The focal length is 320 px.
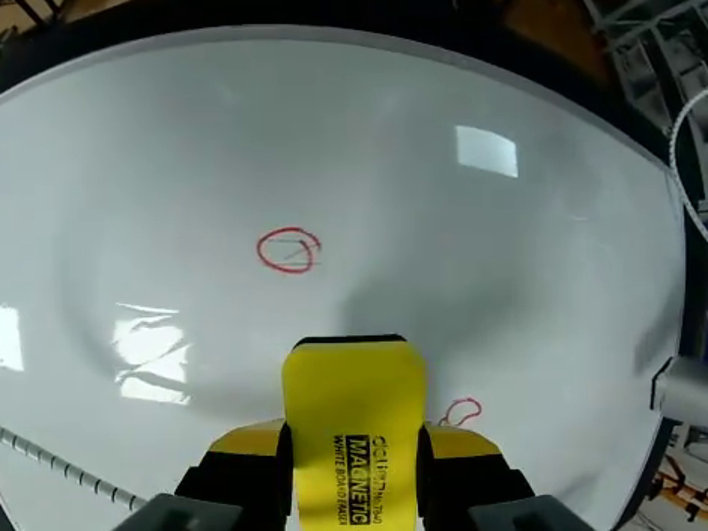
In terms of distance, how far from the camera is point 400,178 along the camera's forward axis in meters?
0.179

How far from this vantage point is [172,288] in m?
0.155

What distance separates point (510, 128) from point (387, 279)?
14.5cm

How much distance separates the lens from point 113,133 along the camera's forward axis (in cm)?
14.9

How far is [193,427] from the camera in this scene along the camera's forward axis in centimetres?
15.4

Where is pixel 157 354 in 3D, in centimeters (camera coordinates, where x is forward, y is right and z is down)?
(15.2, -11.4, 4.9)

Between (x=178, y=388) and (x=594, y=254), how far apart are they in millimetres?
319

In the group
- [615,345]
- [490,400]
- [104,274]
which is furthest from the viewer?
[615,345]

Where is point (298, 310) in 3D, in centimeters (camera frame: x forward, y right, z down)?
(16.8, -3.0, 2.4)

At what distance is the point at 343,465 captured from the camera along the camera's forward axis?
8.7 cm

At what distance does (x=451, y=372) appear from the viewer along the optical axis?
0.183 metres

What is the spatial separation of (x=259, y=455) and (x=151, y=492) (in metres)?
0.174

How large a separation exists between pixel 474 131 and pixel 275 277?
0.158 m

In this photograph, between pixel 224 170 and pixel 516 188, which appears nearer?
pixel 224 170

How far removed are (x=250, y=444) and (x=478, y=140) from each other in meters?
0.209

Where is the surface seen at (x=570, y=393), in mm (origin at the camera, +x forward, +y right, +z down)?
(205, 183, 104)

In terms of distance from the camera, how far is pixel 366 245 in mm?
175

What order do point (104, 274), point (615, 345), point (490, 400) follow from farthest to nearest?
point (615, 345) → point (490, 400) → point (104, 274)

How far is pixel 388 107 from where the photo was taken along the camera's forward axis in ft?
0.588

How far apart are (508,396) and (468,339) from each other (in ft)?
0.198

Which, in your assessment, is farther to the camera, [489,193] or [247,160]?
[489,193]

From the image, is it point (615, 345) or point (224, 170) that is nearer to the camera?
point (224, 170)

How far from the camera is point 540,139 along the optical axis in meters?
0.201
